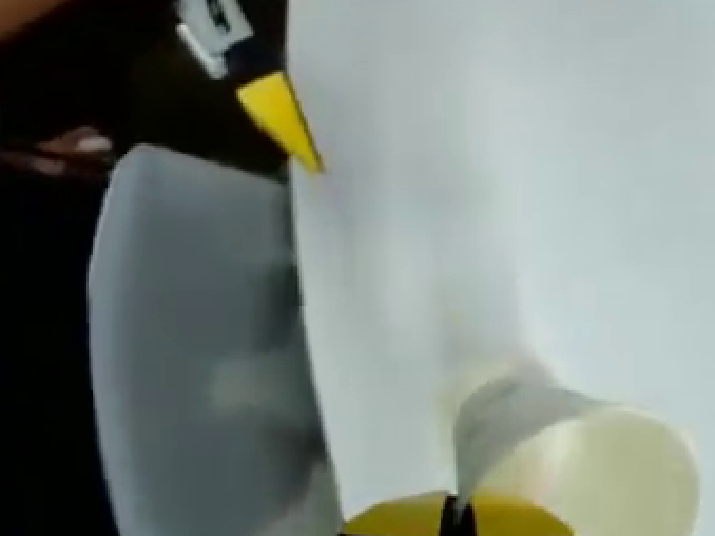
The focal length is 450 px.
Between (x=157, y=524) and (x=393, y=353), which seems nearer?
(x=157, y=524)

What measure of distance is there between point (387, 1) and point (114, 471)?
0.504 m

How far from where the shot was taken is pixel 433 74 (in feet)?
1.312

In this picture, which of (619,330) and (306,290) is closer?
(619,330)

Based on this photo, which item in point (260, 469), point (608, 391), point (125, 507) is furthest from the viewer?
point (260, 469)

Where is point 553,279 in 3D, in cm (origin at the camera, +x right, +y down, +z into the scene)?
(16.0, 0.9, 34.1)

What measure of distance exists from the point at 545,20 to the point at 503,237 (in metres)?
0.247

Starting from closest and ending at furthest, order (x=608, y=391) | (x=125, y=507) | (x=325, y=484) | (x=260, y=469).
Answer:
(x=125, y=507), (x=608, y=391), (x=260, y=469), (x=325, y=484)

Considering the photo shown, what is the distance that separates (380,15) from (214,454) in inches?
17.75

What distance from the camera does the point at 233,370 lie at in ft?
1.199

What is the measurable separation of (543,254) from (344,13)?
0.335m

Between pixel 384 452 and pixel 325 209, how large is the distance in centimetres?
21.6

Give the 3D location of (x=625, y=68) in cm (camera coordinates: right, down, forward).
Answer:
(25.4, -20.7, 35.6)

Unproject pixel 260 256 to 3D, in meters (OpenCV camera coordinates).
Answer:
(-0.088, -0.011, 0.398)

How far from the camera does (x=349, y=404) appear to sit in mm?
366

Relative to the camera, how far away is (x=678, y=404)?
0.967ft

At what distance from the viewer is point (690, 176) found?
0.323m

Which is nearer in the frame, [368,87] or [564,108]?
[564,108]

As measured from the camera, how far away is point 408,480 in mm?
343

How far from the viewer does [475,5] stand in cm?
40.6

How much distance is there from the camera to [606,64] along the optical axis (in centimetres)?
36.1

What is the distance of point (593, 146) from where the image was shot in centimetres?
35.1

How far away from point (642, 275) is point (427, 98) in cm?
25.3
